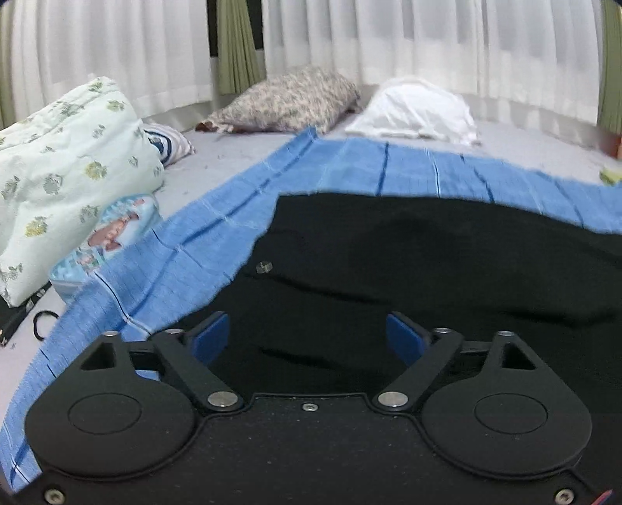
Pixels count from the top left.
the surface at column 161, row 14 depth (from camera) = 0.901 meters
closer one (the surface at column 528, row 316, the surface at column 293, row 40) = the surface at column 528, row 316
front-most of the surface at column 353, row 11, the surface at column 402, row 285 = the surface at column 402, row 285
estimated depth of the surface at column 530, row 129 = 1.158 meters
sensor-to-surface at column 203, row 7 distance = 1.111 meters
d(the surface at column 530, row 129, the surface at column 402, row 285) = 1.552 meters
